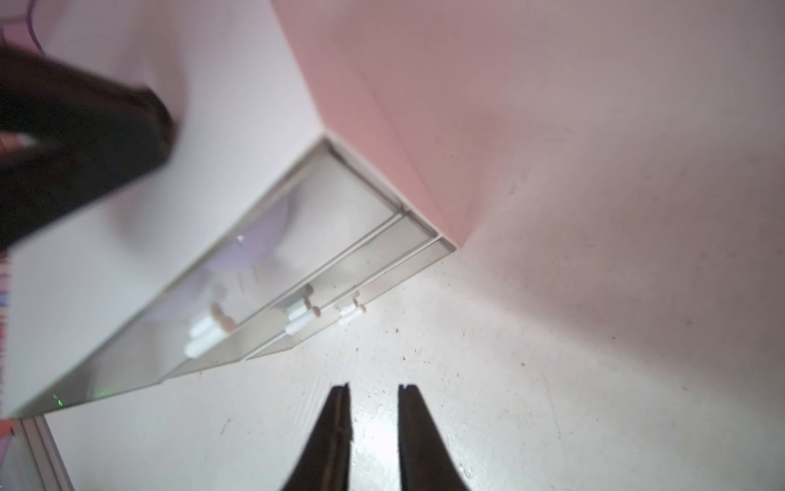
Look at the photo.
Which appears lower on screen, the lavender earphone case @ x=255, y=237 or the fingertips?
The fingertips.
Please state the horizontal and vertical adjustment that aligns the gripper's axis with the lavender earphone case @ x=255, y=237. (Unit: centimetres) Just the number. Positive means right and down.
[-4, -5]
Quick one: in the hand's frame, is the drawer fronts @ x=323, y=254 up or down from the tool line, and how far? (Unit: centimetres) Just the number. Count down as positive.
-4
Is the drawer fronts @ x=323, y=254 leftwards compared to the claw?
Yep.
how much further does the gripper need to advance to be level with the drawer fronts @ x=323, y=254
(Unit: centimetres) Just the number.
3
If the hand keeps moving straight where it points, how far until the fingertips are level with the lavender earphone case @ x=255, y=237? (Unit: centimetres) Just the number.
1
